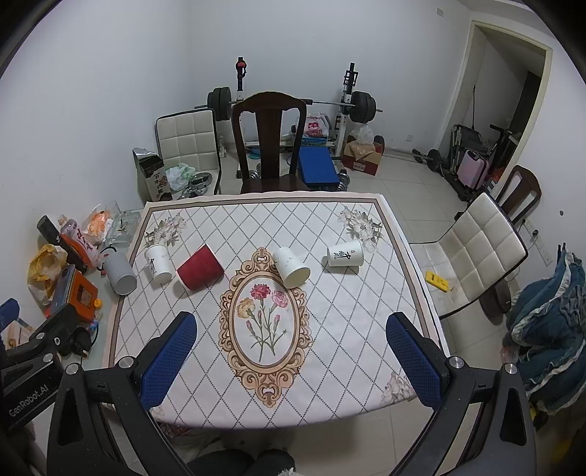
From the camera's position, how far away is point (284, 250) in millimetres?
569

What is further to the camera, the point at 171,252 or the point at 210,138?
the point at 210,138

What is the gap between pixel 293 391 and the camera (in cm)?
41.2

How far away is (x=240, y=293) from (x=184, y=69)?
6.588 ft

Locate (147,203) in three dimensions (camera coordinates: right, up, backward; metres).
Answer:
(-0.557, 0.172, -0.729)

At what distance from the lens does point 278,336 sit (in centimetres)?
48.7

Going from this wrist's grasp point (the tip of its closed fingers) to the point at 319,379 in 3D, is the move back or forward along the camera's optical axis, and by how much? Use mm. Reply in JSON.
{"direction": "forward", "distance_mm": 301}

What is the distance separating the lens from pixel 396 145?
2469mm

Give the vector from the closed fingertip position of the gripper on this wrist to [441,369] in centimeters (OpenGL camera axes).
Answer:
(5.5, -0.9, 6.8)

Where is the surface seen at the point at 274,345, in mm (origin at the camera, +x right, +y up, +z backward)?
(-39, -218, -475)

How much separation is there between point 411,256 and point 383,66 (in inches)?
86.68

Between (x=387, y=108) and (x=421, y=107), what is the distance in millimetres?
481

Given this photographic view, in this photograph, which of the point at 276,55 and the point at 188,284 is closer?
the point at 188,284

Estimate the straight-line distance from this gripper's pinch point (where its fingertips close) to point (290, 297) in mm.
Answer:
429

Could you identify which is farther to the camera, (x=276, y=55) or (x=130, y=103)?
(x=276, y=55)

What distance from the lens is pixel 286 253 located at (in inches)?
22.07

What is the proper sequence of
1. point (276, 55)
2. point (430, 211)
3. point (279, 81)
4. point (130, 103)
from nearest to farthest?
point (130, 103) < point (276, 55) < point (279, 81) < point (430, 211)

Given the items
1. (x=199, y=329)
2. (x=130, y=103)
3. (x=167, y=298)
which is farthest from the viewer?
(x=130, y=103)

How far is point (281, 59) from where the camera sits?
61.18 inches

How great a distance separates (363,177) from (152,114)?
77.14 inches

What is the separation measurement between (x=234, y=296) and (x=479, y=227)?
110.6cm

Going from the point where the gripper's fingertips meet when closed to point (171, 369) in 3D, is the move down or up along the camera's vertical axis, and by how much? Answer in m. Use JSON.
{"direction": "down", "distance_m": 0.018}

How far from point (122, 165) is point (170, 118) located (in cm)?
48.5

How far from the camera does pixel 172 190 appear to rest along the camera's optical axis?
1.178 metres

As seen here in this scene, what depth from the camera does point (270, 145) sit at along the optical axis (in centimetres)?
122.0

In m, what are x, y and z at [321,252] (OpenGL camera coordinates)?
(0.084, -0.012, -0.638)

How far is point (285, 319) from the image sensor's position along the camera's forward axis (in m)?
0.513
